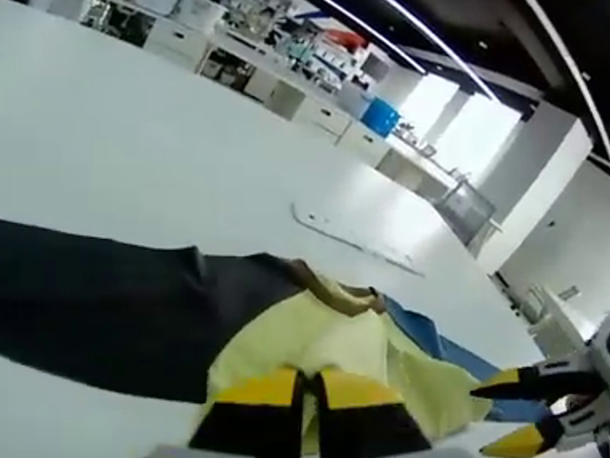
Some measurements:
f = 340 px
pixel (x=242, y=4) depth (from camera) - 4891 mm
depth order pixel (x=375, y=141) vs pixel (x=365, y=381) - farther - pixel (x=375, y=141)
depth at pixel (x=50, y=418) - 124 mm
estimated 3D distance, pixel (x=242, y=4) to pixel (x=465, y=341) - 6179 mm
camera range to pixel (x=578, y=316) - 2126 mm
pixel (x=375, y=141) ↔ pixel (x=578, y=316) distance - 2343 mm
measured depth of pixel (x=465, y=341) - 489 mm
